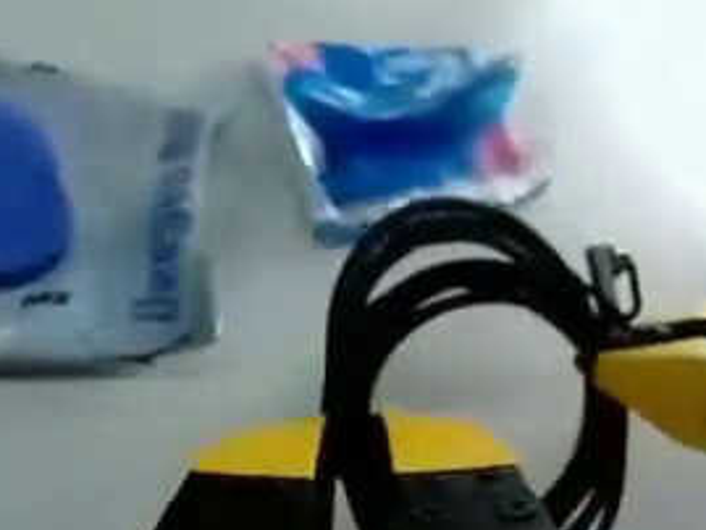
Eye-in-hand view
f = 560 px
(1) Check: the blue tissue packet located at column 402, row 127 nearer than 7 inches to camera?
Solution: no
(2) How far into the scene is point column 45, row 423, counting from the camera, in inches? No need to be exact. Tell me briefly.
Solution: Somewhere near 6 inches.
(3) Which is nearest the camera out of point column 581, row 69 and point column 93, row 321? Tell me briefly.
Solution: Pretty sure it's point column 93, row 321.
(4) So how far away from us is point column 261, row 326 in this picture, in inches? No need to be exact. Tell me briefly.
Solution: Somewhere near 8 inches.
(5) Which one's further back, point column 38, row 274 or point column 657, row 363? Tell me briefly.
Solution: Probably point column 38, row 274.
